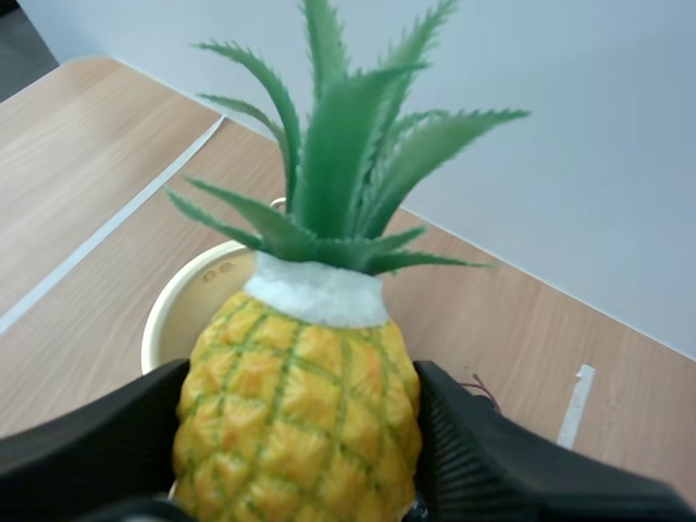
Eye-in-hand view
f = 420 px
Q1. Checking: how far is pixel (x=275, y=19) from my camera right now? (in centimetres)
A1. 33.8 cm

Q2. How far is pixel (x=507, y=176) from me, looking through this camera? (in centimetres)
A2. 33.5 cm

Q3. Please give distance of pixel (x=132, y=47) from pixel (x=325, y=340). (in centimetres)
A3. 53.0 cm

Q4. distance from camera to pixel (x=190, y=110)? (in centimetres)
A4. 48.5 cm

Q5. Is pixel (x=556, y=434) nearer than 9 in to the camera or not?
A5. no

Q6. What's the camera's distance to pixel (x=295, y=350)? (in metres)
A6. 0.089 m

